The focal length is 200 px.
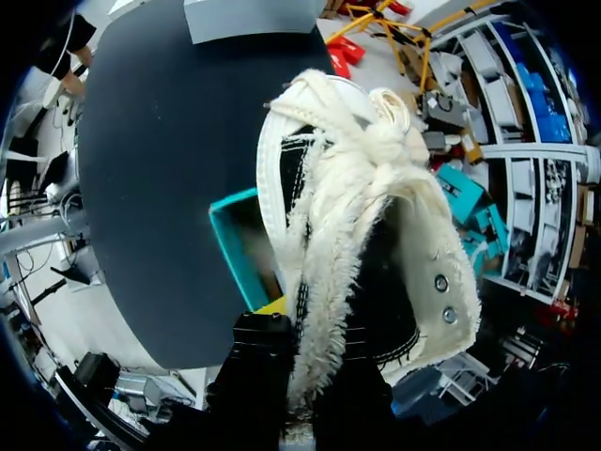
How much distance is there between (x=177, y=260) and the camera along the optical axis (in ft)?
1.14

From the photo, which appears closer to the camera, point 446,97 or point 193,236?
point 193,236

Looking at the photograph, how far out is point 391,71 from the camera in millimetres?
1210

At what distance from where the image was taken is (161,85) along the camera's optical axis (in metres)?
0.27

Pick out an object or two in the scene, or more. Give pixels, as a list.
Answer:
- shoe (376, 188)

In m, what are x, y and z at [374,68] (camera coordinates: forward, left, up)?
(1.165, -0.590, 1.255)

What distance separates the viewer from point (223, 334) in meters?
0.39

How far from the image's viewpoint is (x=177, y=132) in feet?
1.01

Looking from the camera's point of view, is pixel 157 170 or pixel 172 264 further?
pixel 172 264

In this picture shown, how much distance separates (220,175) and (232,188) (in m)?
0.04

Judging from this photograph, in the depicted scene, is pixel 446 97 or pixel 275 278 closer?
pixel 275 278

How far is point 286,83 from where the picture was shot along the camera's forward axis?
13.58 inches

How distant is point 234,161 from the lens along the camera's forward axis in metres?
0.35

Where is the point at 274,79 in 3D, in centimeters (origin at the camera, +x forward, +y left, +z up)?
(34.2, 5.7, 30.7)

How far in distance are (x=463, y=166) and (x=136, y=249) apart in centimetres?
201.5

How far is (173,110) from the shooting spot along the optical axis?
0.30 m

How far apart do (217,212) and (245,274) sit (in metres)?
0.11

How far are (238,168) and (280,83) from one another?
0.21 meters
